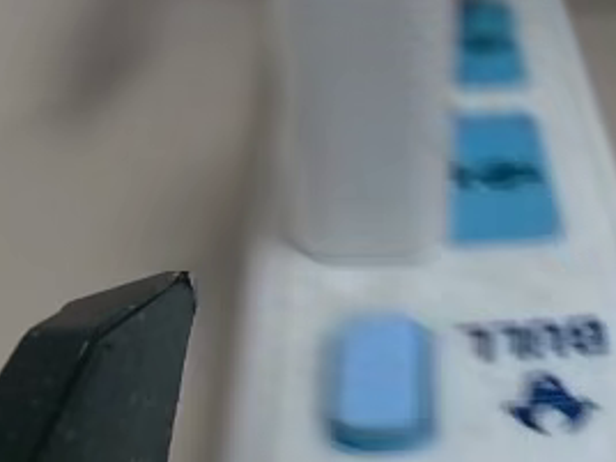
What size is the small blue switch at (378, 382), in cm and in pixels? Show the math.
Real size ≈ 1.4 cm
Edge pixels: (322, 382), (435, 382)
Size in pixels = 435 − 322 = 113 px
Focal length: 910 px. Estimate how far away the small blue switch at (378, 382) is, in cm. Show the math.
Distance from the camera = focal length × real size ÷ size in pixels = 910 × 1.4 ÷ 113 = 11.3 cm
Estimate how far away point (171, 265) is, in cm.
17.9
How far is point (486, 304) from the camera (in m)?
0.125
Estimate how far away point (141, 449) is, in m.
0.091
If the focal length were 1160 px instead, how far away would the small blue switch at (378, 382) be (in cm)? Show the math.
Distance from the camera = focal length × real size ÷ size in pixels = 1160 × 1.4 ÷ 113 = 14.4 cm
